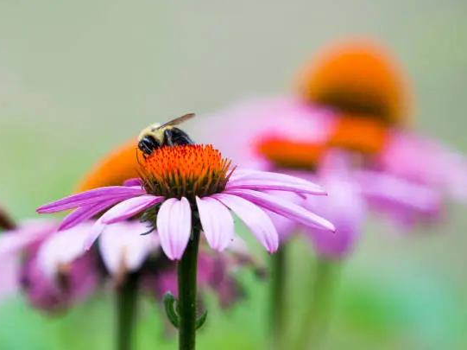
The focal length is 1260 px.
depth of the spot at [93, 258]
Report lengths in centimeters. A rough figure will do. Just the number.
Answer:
46
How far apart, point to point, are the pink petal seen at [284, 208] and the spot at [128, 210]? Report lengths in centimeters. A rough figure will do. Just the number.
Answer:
4
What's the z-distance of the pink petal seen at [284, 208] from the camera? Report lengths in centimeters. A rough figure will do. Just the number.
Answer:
32
